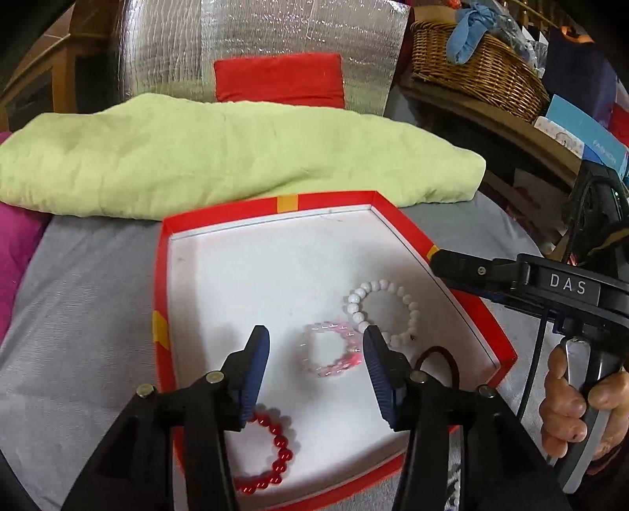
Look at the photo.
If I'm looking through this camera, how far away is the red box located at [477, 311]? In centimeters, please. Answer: Roughly 19.4 cm.
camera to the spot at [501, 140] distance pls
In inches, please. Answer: Roughly 23.3 in.
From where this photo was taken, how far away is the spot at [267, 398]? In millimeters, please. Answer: Roughly 143 mm.
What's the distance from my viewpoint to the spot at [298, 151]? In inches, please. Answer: Roughly 11.0 in.
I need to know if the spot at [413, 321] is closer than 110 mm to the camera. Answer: No.
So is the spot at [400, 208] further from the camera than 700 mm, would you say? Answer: No.
